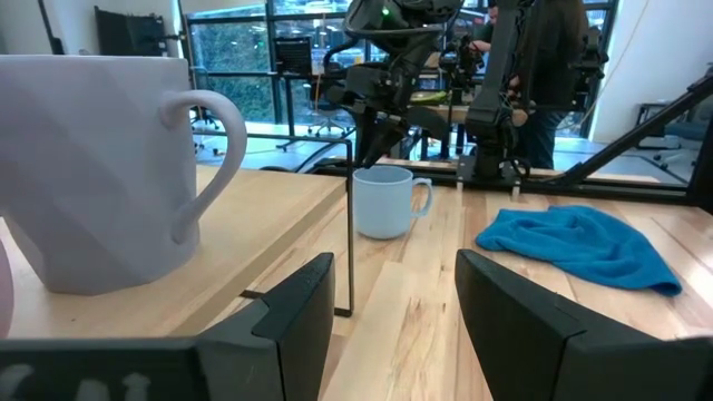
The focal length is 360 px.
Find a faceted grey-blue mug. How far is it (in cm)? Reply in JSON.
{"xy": [106, 167], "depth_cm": 14.1}
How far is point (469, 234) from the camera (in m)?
0.547
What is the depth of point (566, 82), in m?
1.579
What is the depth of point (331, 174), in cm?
81.5
